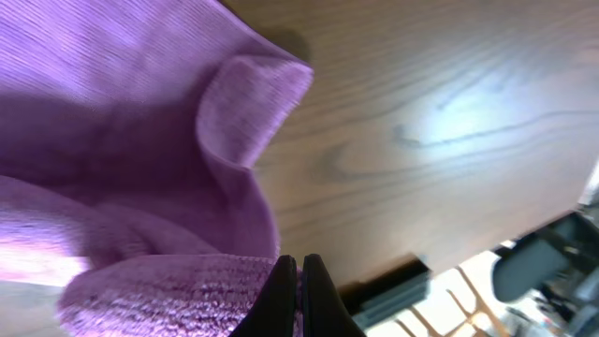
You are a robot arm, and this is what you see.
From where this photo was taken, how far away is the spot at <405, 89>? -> Approximately 26.1 cm
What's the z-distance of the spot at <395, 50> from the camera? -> Approximately 23.9 cm
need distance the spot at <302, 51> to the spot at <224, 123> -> Approximately 7.4 cm
